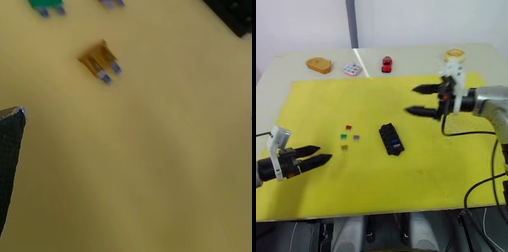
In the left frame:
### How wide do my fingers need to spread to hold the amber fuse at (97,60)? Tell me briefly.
1.8 cm wide.

